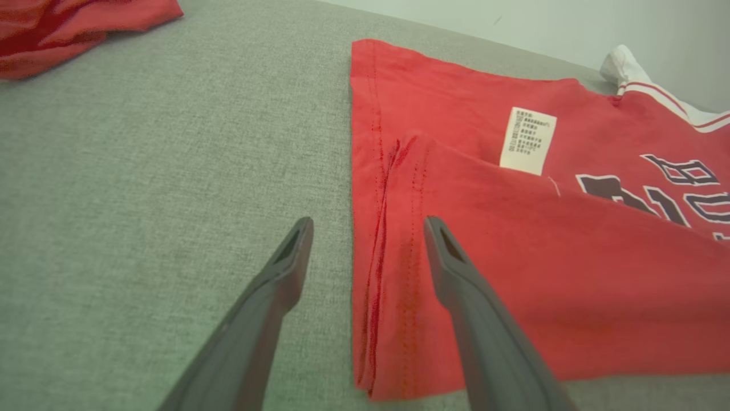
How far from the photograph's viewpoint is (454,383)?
0.106m

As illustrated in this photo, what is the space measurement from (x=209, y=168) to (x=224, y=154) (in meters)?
0.011

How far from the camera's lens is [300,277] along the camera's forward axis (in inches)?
3.44

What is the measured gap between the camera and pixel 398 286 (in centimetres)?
11.7

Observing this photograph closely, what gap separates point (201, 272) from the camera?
0.113 metres

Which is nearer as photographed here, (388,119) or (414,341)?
(414,341)

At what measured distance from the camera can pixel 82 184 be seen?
12.2 cm

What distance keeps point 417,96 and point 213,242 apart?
16.2 cm

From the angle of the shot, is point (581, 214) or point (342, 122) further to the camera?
point (342, 122)

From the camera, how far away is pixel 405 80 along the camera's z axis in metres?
0.203

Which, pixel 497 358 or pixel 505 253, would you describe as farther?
pixel 505 253

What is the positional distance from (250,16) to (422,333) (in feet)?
0.948

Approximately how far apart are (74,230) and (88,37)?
0.502 ft

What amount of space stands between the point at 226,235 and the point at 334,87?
4.91 inches

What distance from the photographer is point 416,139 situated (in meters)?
0.151

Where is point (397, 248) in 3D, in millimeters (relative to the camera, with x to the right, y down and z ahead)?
(15, 13, 124)

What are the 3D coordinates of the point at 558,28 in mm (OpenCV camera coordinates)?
(365, -359, 501)

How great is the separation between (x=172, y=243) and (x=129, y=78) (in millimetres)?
124

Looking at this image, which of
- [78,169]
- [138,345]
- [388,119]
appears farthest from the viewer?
[388,119]

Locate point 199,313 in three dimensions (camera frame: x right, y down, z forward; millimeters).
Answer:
(-64, 37, 106)

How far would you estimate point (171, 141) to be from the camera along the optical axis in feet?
0.466

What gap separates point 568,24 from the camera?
496mm

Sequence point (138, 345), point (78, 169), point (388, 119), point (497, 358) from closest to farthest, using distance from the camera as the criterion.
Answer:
point (497, 358), point (138, 345), point (78, 169), point (388, 119)
